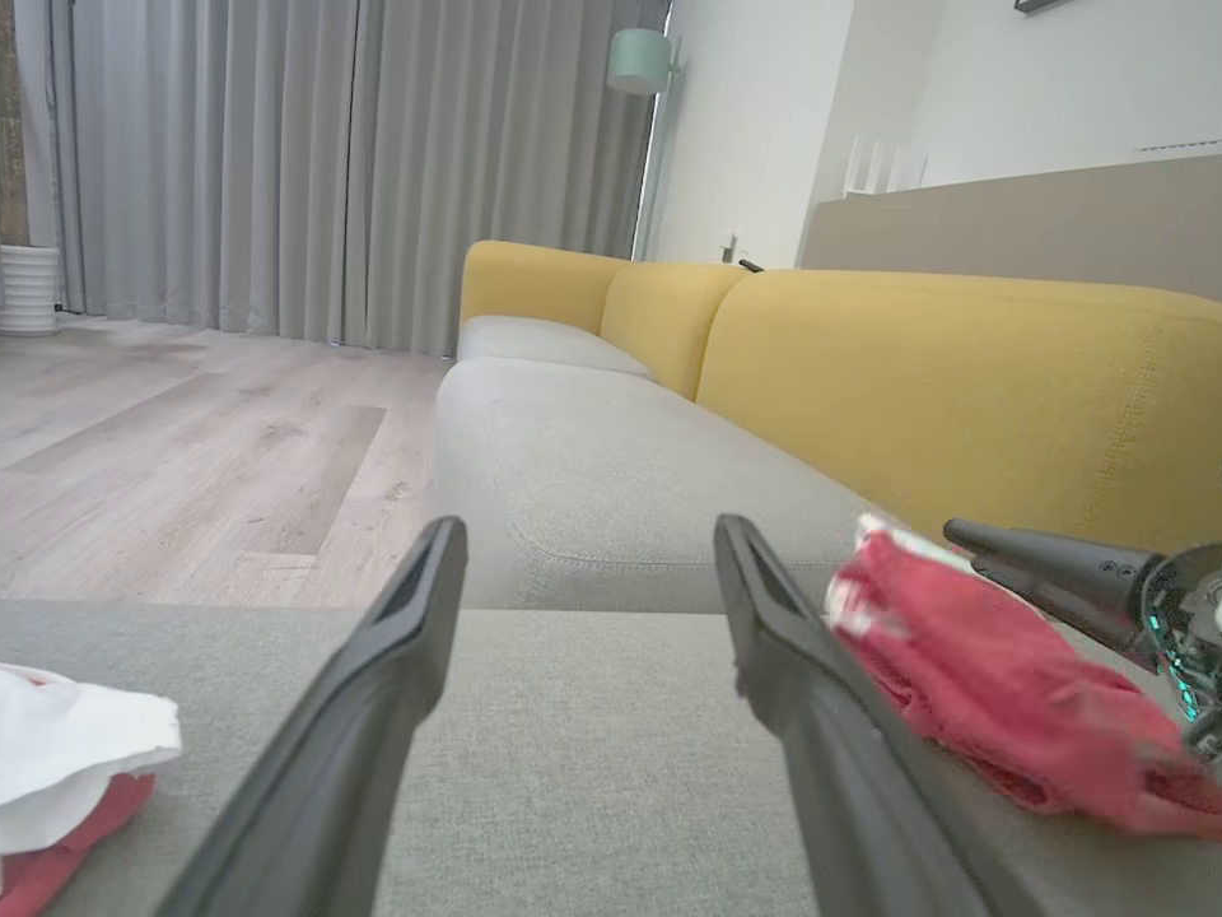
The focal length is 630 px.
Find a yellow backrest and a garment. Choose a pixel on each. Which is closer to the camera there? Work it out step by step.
Yellow backrest: pixel (1007, 403), depth ≈ 74.4 cm
Garment: pixel (1046, 721), depth ≈ 25.7 cm
Compare the depths: 25.7 < 74.4
Answer: garment
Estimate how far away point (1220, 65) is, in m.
0.970
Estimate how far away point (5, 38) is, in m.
2.202
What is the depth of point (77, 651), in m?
0.303
